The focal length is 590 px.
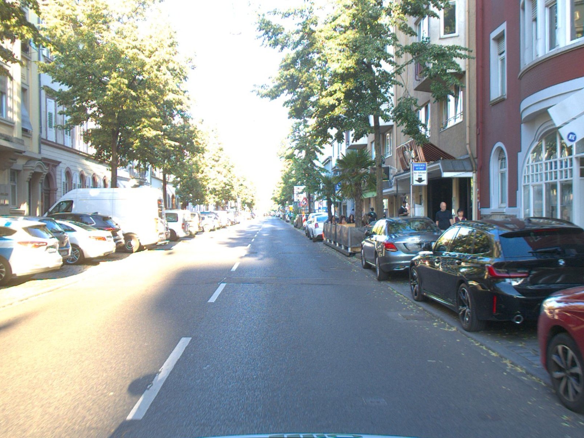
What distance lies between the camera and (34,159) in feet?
97.5

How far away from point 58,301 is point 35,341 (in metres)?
3.79

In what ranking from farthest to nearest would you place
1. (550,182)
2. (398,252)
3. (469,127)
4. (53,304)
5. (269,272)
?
(469,127)
(550,182)
(269,272)
(398,252)
(53,304)

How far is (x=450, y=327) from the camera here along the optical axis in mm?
8556

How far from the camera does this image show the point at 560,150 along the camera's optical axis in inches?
615

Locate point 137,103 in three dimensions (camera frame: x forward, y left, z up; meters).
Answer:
(25.96, 6.84, 4.85)

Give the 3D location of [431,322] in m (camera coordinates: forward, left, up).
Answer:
(9.01, -2.12, -1.50)

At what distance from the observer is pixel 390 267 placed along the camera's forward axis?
45.5 feet

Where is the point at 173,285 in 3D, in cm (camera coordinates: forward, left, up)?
(1321, 265, -143)

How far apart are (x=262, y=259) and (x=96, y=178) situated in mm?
24128

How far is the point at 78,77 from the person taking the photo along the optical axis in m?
26.9

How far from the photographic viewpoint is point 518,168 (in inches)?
720

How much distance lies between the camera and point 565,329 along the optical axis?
5172mm

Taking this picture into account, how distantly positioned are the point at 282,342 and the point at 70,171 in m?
31.3

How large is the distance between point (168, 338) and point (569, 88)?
37.9ft

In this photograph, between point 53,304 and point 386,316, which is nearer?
point 386,316

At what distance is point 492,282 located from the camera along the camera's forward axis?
7.40 m

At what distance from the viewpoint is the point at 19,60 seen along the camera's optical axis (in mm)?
12339

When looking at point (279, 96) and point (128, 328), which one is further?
point (279, 96)

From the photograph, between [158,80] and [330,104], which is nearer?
[330,104]

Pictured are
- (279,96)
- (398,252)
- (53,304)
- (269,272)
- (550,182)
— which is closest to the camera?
(53,304)

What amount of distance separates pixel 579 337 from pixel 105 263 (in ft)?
56.2

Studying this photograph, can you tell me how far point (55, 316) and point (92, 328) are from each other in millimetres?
1702
